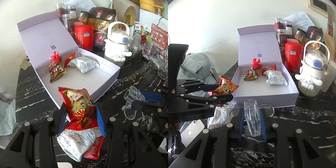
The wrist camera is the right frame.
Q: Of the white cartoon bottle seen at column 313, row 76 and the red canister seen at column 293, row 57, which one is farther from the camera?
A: red canister
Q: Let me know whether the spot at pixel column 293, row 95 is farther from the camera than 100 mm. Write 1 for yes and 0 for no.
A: 1
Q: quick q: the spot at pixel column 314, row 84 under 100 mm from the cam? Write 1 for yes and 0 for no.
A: 0
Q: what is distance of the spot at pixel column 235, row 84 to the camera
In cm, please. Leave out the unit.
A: 32.7
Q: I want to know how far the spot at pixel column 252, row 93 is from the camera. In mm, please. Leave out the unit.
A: 304
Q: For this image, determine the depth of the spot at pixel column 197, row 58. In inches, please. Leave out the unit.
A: 28.7
